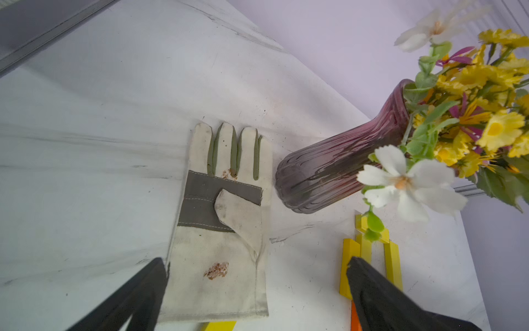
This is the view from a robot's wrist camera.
**Question:** Measure the sideways offset of the yellow block located at (351, 246) from the jaws.
(A) right: 7 in
(B) left: 7 in
**Answer:** A

**Question:** Along the direction of approach, how far does the glove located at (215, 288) lie ahead of the tips?
(A) 3 in
(B) 19 in
(C) 6 in
(D) 11 in
**Answer:** A

**Question:** how far ahead of the gripper tips is the yellow block located at (351, 246) along its axis
(A) 7 in
(B) 5 in
**Answer:** A

**Question:** What would it take, sideways and vertically, for the arm to point at the glove?
(A) right: 2 in, down: 6 in
(B) right: 2 in, up: 6 in
(C) left: 2 in, up: 6 in
(D) left: 2 in, down: 6 in
**Answer:** D

